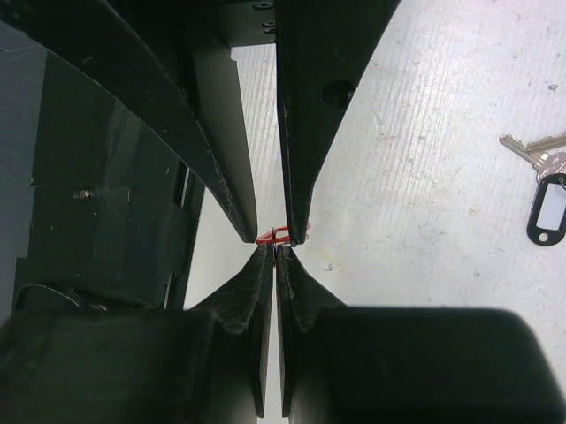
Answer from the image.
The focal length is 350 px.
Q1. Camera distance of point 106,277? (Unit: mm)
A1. About 293 mm from the camera.

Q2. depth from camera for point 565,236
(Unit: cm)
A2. Close to 22.8 cm.

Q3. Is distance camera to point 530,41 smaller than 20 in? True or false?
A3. True.

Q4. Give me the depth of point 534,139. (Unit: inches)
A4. Somewhere near 9.0 in.

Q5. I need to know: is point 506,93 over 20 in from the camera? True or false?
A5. False.

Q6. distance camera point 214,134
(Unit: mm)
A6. About 97 mm.

